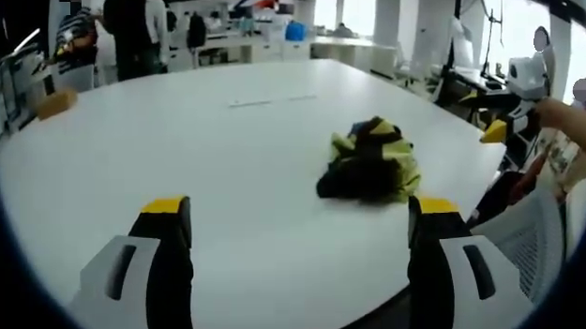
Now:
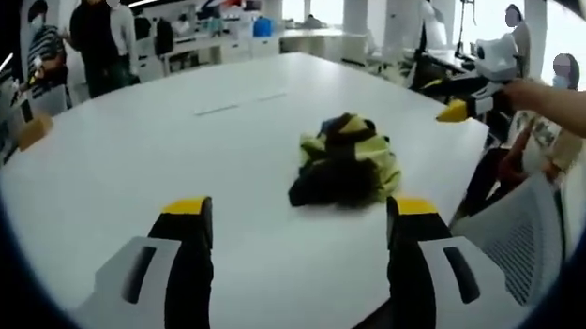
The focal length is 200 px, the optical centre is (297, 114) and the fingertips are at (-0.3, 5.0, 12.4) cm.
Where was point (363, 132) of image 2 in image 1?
[390, 135]
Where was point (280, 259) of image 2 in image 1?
[303, 247]
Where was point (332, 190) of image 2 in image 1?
[357, 187]
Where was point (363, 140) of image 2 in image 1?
[390, 142]
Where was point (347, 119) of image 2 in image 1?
[377, 122]
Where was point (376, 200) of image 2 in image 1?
[397, 199]
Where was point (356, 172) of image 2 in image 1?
[381, 171]
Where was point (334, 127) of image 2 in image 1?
[364, 129]
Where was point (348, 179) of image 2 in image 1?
[373, 177]
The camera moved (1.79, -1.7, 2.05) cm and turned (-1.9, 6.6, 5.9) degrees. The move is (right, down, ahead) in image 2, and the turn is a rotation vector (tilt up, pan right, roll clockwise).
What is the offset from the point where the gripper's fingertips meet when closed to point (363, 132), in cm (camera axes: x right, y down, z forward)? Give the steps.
In image 1: (390, 135)
Lens distortion: too large to triangulate
Estimated depth ≈ 29.9 cm
Right of the camera ≈ 10.2 cm
Down from the camera ≈ 2.8 cm
From the fingertips = (right, down, depth) - fingertips = (10.2, 2.8, 29.9) - (-0.3, 5.0, 12.4) = (10.5, -2.2, 17.5) cm
Would closing now pinch that exact spot? no
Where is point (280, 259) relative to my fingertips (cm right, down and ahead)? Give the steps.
In image 1: (303, 247)
Lens distortion: too large to triangulate
Estimated depth ≈ 18.9 cm
Right of the camera ≈ -2.0 cm
Down from the camera ≈ 17.0 cm
From the fingertips = (right, down, depth) - fingertips = (-2.0, 17.0, 18.9) - (-0.3, 5.0, 12.4) = (-1.7, 12.0, 6.5) cm
Would closing now pinch that exact spot? no
